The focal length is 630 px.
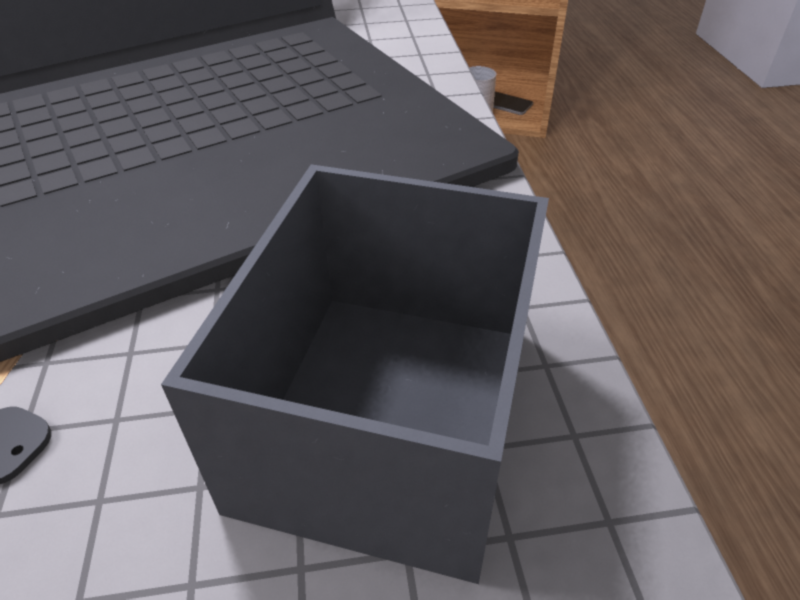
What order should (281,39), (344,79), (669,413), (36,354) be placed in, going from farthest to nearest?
(669,413) → (281,39) → (344,79) → (36,354)

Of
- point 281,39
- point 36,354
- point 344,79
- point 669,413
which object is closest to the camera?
point 36,354

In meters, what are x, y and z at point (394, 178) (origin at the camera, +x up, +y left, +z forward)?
(0.041, 0.002, 0.214)

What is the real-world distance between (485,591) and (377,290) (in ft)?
0.38

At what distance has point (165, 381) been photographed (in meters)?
0.15

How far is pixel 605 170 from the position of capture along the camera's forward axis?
149.3 cm

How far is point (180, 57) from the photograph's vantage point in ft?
1.36

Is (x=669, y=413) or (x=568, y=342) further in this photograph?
(x=669, y=413)

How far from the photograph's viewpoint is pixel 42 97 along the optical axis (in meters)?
0.38

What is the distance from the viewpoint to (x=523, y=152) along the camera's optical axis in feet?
5.10

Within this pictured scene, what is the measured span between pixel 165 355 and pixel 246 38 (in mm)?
277

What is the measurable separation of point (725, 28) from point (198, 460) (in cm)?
218.7

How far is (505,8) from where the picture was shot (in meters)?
1.41

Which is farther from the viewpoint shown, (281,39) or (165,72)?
(281,39)

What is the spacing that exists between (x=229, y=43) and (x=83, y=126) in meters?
0.13

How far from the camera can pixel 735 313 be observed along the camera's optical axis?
115.3 centimetres

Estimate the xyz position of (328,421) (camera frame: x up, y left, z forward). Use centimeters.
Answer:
(-2.8, 1.6, 14.4)

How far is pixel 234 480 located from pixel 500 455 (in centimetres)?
8.2

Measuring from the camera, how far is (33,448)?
0.21 m

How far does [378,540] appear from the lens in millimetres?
180

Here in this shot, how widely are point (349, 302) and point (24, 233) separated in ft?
0.50

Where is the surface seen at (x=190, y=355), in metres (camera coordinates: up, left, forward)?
(-0.014, 0.053, 0.159)

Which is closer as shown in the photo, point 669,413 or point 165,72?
point 165,72
